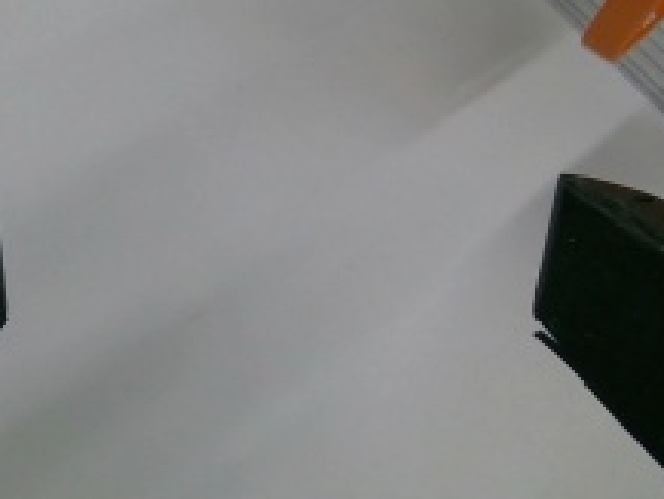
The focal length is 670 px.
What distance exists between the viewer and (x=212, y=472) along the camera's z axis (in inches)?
7.64

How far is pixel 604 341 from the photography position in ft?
0.312

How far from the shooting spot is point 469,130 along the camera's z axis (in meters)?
0.274

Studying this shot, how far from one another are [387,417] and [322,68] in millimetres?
134

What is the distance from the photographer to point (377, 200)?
9.75 inches

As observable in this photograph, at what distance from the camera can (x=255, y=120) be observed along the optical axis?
24.3 cm

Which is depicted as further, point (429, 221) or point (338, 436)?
point (429, 221)

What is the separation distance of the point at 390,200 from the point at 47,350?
13.0 cm

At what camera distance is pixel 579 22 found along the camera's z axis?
0.319m

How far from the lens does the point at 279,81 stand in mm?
254

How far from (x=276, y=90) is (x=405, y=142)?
0.054 m

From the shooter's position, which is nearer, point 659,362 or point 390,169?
point 659,362

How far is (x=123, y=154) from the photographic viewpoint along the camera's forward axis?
0.221 m

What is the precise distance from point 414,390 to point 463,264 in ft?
0.168

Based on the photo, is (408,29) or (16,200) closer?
(16,200)

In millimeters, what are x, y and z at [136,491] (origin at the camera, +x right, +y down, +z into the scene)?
(-55, 68, 185)

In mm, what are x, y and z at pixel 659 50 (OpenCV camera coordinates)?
(149, -93, 327)

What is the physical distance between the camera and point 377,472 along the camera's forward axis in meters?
0.211

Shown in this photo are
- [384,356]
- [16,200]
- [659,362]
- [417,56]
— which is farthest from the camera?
[417,56]

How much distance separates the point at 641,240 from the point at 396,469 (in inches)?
5.65

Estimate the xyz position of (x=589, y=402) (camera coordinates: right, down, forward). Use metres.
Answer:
(0.086, 0.052, 0.245)

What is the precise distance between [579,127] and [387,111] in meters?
0.087

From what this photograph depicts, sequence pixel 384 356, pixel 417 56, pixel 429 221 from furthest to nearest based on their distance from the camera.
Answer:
pixel 417 56, pixel 429 221, pixel 384 356
